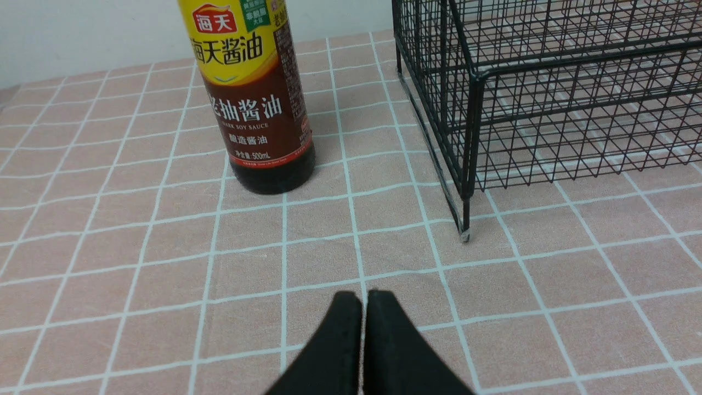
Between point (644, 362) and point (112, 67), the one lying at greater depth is point (112, 67).
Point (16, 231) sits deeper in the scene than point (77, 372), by 3.6 inches.
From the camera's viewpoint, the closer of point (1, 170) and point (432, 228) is point (432, 228).
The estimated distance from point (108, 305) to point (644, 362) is 12.5 inches.
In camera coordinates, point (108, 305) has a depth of 12.6 inches.
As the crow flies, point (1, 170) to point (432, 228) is 14.8 inches.
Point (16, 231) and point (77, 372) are 6.0 inches apart.
